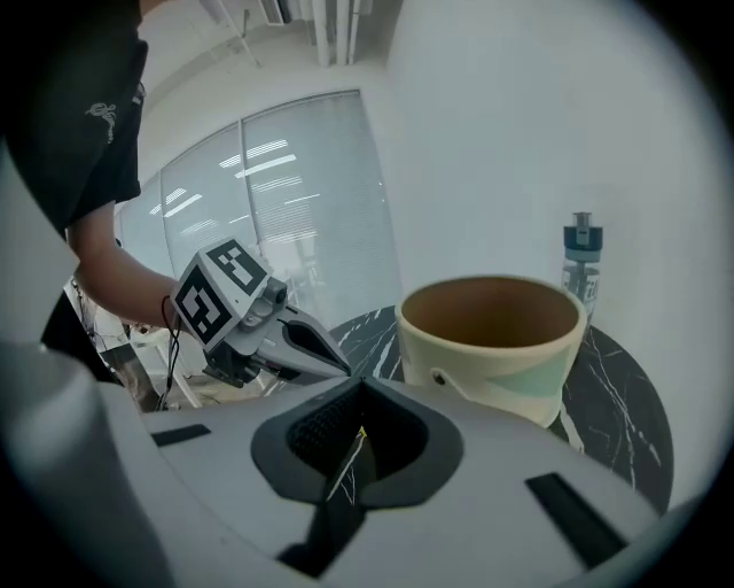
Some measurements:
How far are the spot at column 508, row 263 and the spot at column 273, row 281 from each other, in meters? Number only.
0.821
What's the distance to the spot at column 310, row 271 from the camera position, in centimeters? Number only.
145.0
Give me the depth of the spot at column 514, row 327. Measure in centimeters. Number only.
19.0
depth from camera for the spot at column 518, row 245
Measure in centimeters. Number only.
52.9
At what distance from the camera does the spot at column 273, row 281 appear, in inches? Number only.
6.9
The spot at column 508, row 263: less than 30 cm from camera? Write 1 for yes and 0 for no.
0
